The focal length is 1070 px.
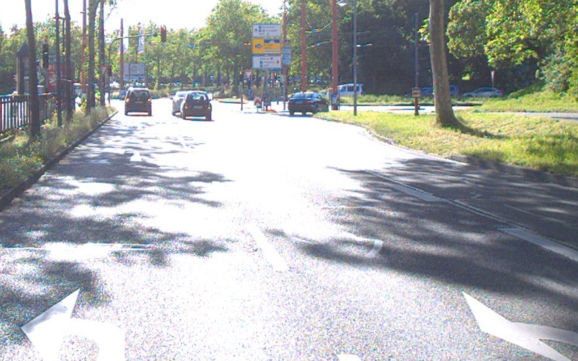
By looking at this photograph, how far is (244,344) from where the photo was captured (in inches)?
263

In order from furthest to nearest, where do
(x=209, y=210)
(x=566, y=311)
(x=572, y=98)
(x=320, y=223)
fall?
1. (x=572, y=98)
2. (x=209, y=210)
3. (x=320, y=223)
4. (x=566, y=311)

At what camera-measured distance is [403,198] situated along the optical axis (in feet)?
52.7

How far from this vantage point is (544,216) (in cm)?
1402

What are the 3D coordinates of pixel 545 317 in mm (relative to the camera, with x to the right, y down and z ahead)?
(1782, 909, 7854)

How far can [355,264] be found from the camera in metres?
9.84

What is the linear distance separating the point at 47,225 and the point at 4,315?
4.89 metres

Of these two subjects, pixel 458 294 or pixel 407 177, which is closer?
pixel 458 294

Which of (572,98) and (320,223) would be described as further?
(572,98)

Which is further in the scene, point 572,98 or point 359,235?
point 572,98

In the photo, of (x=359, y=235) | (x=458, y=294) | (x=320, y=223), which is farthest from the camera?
(x=320, y=223)

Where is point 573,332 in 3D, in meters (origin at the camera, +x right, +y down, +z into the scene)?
(1.85, 0.94, 7.35)

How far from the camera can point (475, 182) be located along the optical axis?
63.4 ft

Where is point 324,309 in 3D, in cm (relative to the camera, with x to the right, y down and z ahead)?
(25, 88, 786)

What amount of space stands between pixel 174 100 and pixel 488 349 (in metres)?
60.1

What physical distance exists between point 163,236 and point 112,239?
61 centimetres

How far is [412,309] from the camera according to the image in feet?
26.0

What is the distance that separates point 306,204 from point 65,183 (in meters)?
4.72

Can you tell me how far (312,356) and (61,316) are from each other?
6.23ft

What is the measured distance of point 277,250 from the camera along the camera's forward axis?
34.6ft

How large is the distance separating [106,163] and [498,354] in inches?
660

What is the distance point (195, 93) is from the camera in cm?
5882

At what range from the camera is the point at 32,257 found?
31.9ft
